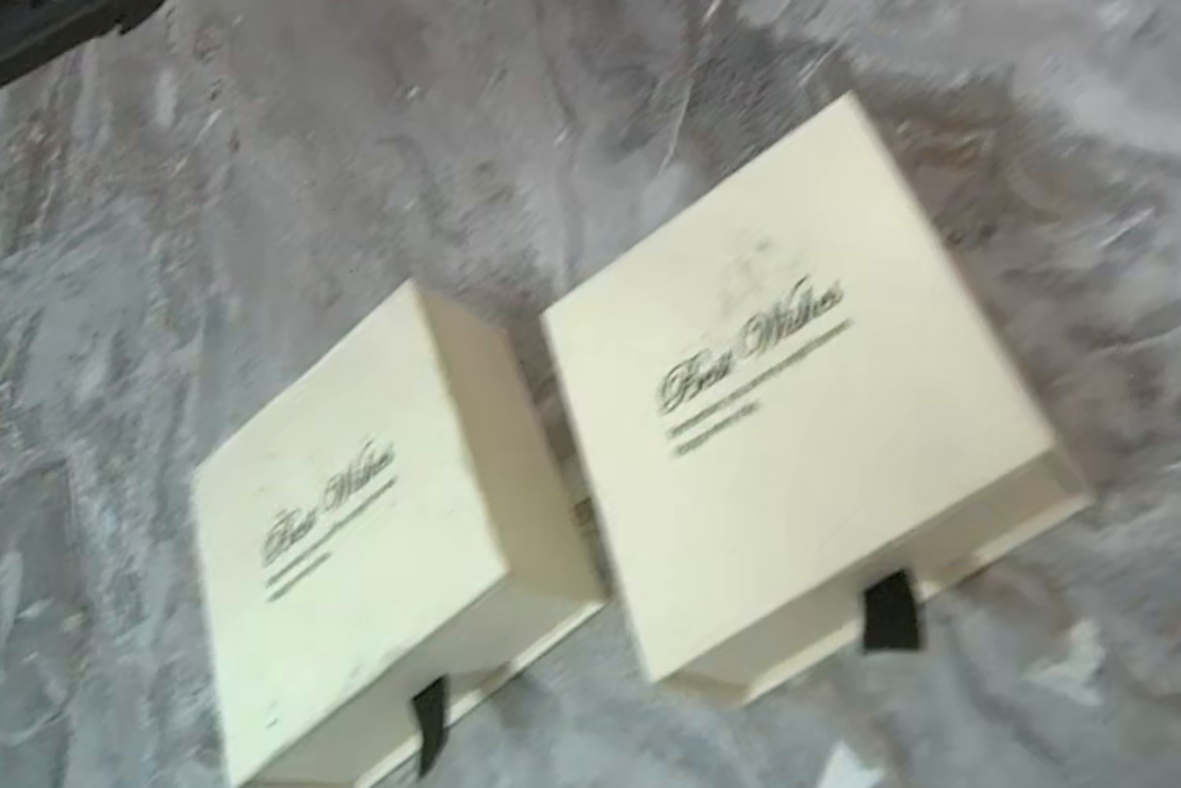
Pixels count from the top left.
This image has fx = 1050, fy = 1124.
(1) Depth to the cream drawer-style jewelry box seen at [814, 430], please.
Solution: 7.4 in
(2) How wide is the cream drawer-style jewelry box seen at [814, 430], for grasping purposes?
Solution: 3.1 in
